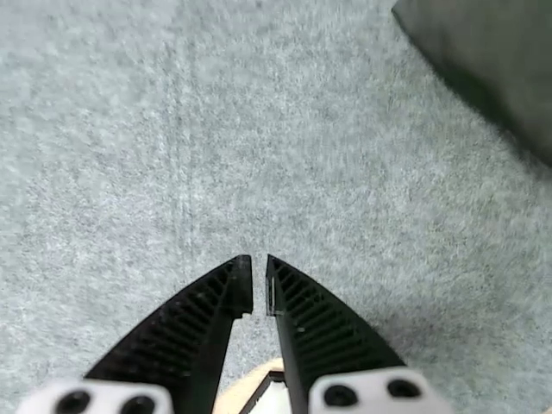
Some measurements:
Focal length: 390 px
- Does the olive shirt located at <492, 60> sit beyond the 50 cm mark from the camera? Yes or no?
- No
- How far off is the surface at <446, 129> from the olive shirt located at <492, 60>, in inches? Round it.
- About 2 in.
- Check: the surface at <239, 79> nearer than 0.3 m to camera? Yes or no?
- Yes
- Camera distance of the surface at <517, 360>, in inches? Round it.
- I'd estimate 11 in.
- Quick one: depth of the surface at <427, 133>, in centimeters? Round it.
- It's about 24 cm away.
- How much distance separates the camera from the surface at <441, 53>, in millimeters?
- It's about 228 mm away.
